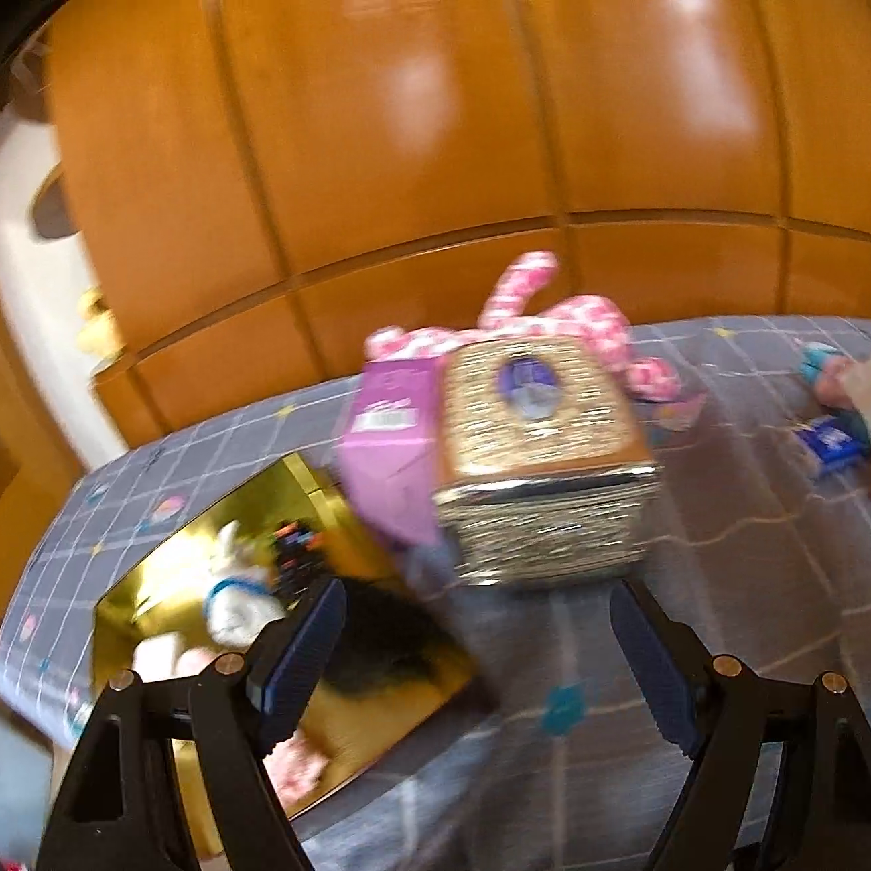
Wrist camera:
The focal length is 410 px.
When you look at this photo, can you tell me which of the two, the ornate metal tissue box at <545, 467> or the gold tray at <154, 600>, is positioned farther away from the camera that took it?
Answer: the gold tray
what depth is the purple carton at <388, 437> at
Give it in centimetres.
Answer: approx. 25.2 centimeters
Would the ornate metal tissue box at <545, 467> make it through a 7 centimeters-wide passage?
Answer: no
